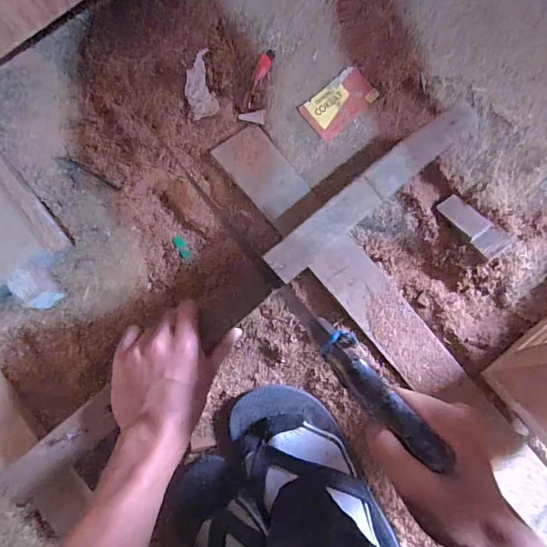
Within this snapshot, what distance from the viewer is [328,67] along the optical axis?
1.640 ft

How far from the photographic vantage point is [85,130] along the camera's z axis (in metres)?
0.479

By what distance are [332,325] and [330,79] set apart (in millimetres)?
292

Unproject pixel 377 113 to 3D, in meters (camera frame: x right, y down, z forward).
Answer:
(0.125, -0.193, 0.506)

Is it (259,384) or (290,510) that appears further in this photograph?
(259,384)

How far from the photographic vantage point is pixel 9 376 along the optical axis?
455mm

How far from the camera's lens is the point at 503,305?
0.490 metres

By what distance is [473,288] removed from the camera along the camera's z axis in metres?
0.485

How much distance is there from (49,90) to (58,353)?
293mm

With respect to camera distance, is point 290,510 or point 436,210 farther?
point 436,210

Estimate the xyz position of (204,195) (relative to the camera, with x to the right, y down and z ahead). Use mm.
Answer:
(-82, -92, 494)

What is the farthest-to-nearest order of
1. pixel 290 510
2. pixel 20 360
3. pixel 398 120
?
pixel 398 120, pixel 20 360, pixel 290 510

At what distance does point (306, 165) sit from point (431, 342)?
0.250 m

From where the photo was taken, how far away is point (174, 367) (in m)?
0.366

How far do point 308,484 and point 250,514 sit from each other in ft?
0.217

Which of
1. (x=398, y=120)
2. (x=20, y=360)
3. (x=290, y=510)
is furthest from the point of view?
(x=398, y=120)

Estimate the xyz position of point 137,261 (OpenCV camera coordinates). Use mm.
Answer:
(-153, -14, 475)

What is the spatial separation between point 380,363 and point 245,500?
0.203 meters

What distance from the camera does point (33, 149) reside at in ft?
1.505

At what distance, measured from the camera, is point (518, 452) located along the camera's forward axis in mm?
465

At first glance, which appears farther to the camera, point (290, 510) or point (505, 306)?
point (505, 306)

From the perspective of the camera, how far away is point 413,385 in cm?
46.8

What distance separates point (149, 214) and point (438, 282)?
1.132 feet
